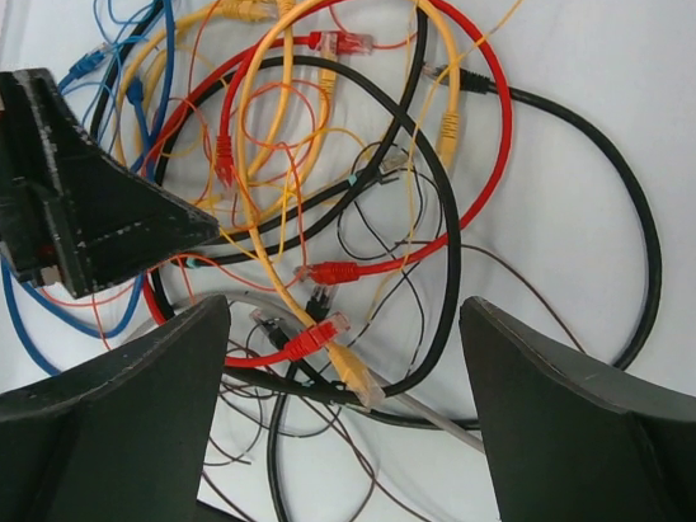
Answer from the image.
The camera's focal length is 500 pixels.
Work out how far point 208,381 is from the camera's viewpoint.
~0.129 meters

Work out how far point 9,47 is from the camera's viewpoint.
~0.477 meters

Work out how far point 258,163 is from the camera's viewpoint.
~0.342 meters

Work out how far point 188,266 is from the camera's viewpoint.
~0.372 meters

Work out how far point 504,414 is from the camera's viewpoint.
~0.110 meters

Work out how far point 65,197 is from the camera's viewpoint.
~0.212 meters

